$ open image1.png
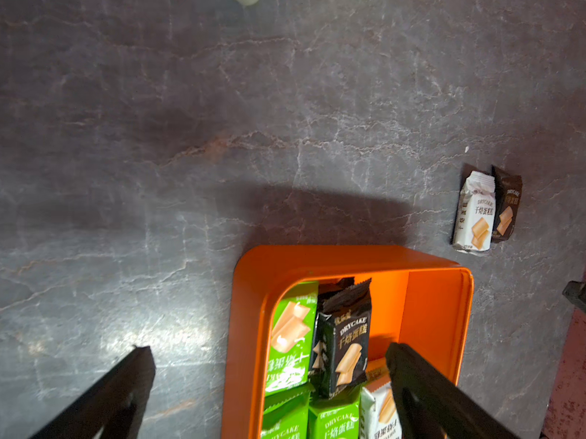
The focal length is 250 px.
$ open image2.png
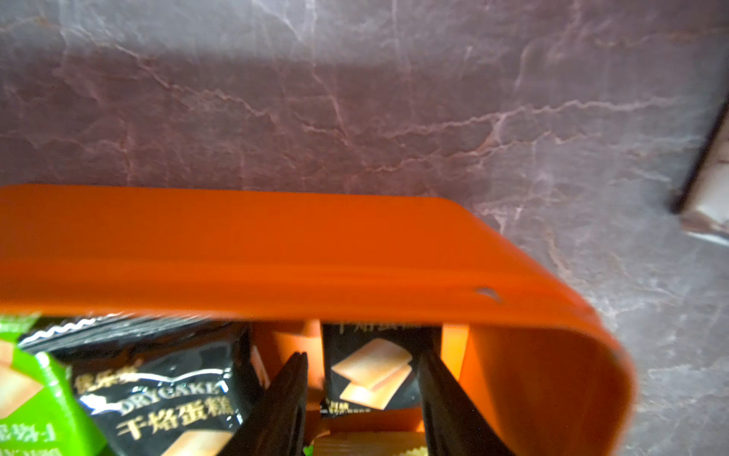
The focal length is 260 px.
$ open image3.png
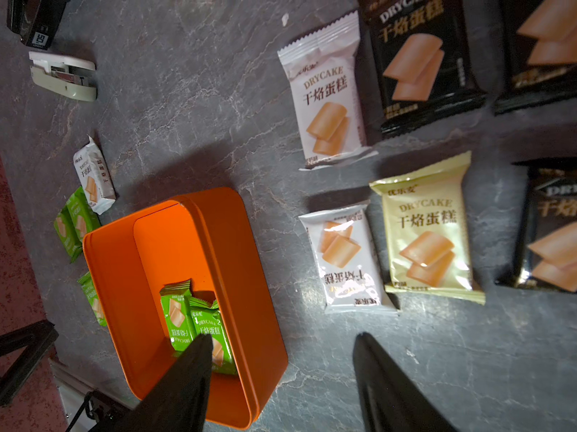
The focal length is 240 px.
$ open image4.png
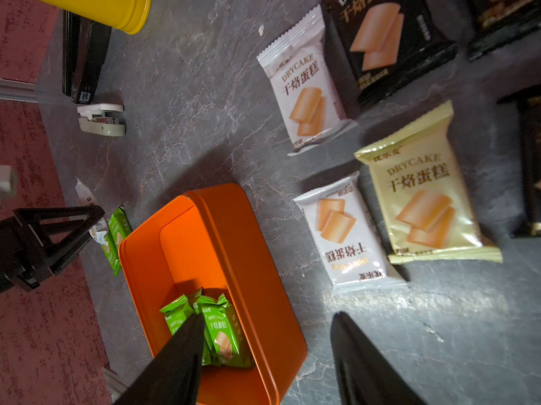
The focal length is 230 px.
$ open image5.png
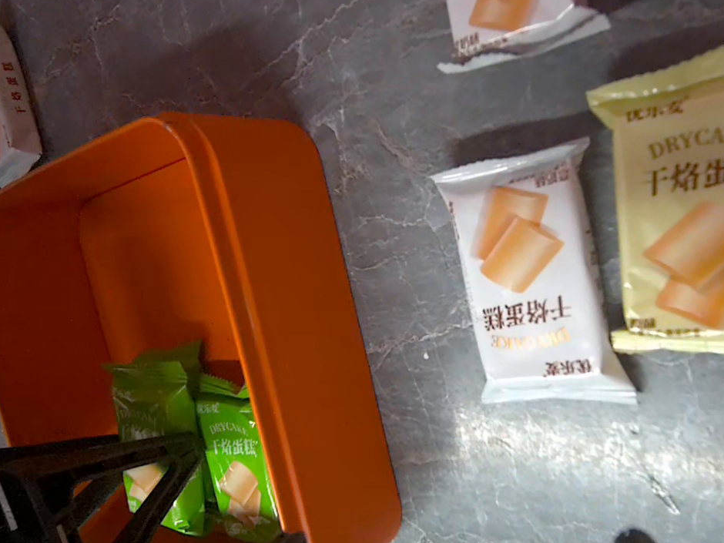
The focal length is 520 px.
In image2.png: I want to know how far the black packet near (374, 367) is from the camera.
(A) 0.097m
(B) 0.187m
A
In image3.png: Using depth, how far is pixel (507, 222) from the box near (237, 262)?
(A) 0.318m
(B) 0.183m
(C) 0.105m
B
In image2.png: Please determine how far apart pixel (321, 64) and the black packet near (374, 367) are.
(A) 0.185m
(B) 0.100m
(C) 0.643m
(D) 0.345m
B
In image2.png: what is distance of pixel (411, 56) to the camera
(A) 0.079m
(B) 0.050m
A
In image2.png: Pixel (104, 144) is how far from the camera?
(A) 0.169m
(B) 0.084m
B
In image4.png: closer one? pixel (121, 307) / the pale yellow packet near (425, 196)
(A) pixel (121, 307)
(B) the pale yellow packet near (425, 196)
B
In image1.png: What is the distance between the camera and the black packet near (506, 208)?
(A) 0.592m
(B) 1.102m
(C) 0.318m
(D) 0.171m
C
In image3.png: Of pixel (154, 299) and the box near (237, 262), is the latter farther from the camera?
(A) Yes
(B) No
B
